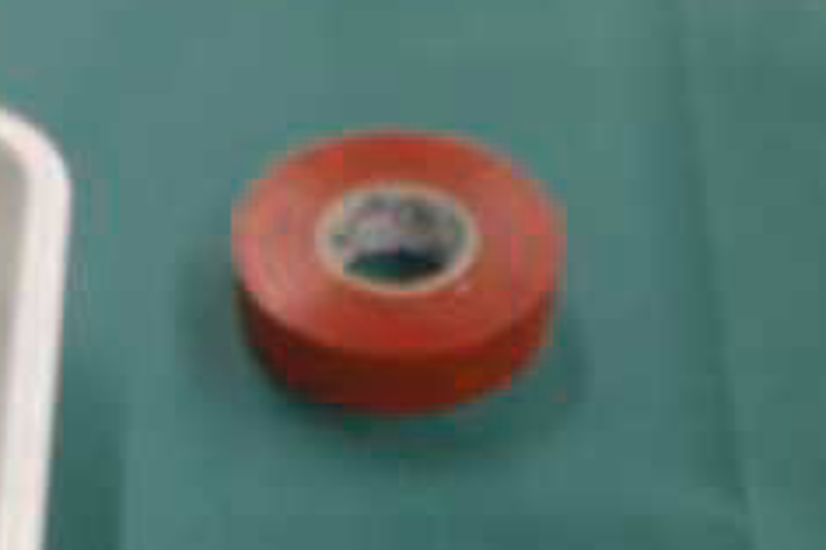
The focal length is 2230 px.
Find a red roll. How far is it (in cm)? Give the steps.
Pixel: (397, 253)
Edge pixels: (239, 271), (561, 271)
Size in the image = 561 - 239 = 322 px
True size: about 7.2 cm
Distance = focal length * true size / size in the image = 2230 * 7.2 / 322 = 49.9 cm
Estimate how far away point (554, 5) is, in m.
0.589
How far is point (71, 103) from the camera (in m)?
0.569
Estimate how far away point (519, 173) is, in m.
0.519
